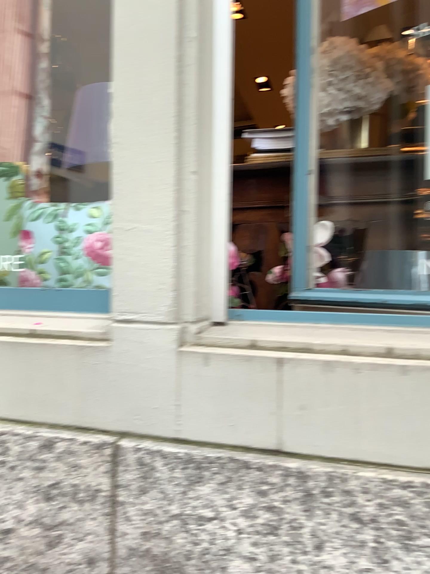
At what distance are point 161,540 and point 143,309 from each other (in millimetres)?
352

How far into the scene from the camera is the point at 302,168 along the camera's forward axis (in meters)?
1.31

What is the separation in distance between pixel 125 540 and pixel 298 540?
0.87ft

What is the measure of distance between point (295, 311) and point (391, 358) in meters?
0.26

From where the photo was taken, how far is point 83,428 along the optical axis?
0.78 meters

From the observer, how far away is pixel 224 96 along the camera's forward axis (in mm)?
811

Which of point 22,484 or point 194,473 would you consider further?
point 22,484

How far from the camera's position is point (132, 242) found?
2.56 ft

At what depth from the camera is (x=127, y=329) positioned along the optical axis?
0.76 meters

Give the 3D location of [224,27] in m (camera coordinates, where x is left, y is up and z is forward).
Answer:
(-0.02, 0.43, 0.81)

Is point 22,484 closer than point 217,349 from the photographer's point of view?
No

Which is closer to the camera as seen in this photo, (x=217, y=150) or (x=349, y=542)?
(x=349, y=542)

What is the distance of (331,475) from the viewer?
65 cm

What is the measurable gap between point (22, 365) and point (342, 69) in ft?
3.78

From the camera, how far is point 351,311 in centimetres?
112

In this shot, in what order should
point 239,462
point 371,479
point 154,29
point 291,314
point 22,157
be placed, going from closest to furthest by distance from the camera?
1. point 371,479
2. point 239,462
3. point 154,29
4. point 291,314
5. point 22,157

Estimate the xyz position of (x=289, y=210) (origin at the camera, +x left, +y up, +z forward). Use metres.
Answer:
(-0.22, 0.21, 1.43)

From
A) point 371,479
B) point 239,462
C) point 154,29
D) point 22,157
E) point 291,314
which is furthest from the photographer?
point 22,157

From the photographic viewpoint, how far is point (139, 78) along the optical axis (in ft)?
2.43

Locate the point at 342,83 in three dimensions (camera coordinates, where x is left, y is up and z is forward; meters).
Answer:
(-0.37, 0.56, 1.36)

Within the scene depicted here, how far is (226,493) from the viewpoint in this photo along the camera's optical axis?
2.25 ft

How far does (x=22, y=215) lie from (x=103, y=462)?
2.01 ft

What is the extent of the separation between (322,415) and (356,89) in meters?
1.04
